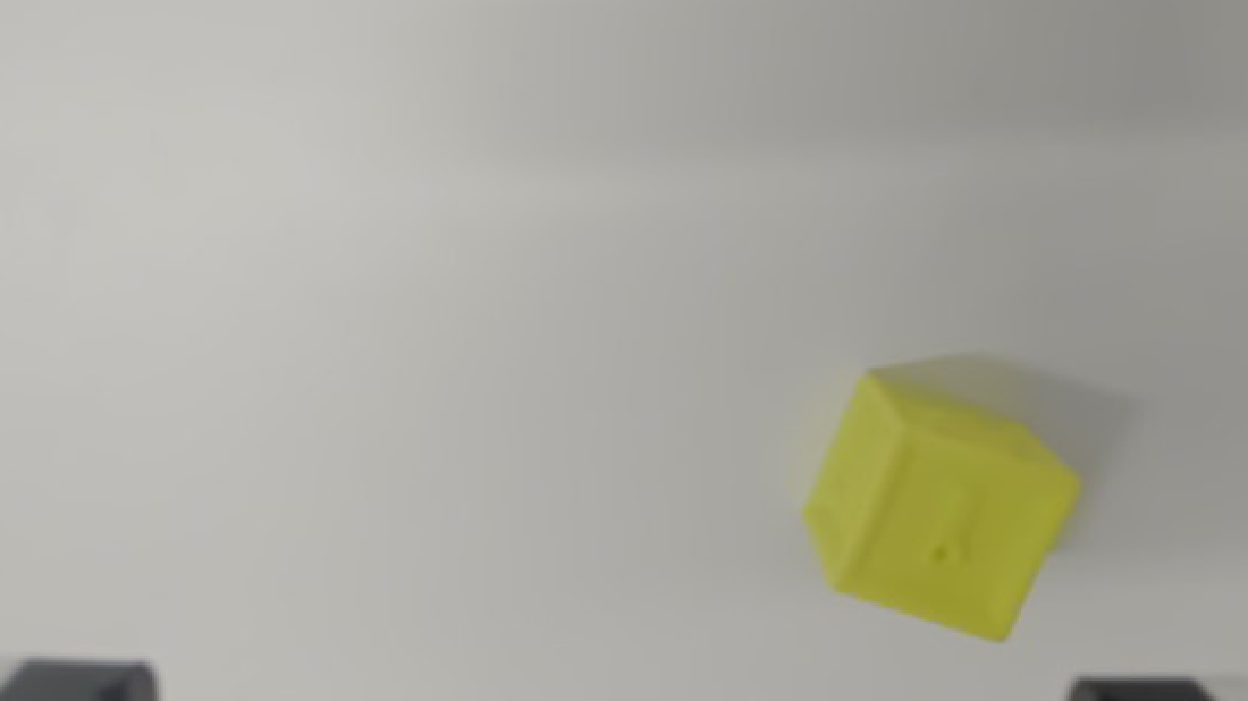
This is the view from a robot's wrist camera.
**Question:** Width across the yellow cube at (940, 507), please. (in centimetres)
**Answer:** 7.0

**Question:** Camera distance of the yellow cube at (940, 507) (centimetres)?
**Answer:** 32.3

